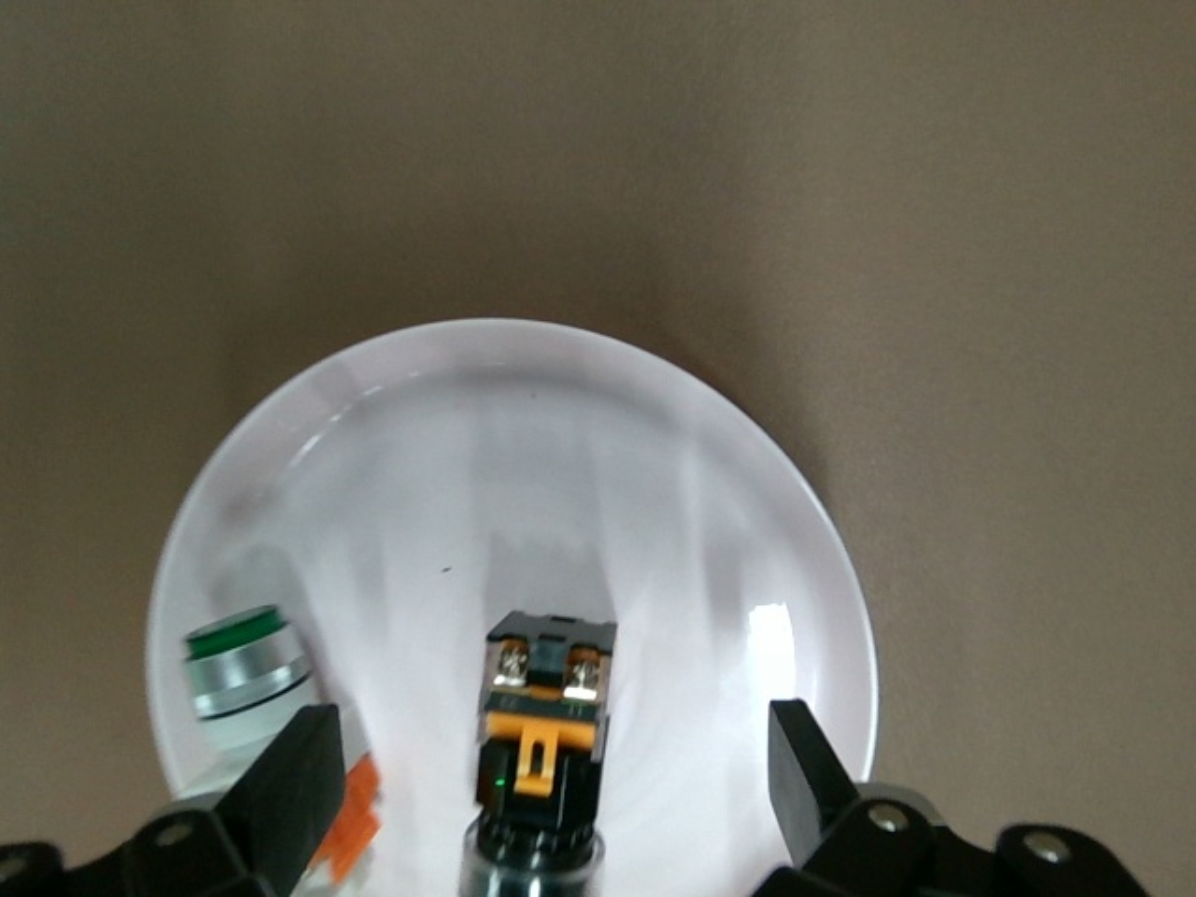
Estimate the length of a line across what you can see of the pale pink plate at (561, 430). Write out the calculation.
Real size: about 17.7 cm
Edge pixels: (150, 608), (866, 608)
Size in the image = 866 - 150 = 716 px
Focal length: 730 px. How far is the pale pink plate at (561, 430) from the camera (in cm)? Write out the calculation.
Depth = focal length * real size / size in the image = 730 * 17.7 / 716 = 18.0 cm
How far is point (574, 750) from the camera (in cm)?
15.9
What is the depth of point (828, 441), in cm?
18.5
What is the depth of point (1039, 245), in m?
0.18
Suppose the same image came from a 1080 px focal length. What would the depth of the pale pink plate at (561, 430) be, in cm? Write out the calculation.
Depth = focal length * real size / size in the image = 1080 * 17.7 / 716 = 26.7 cm
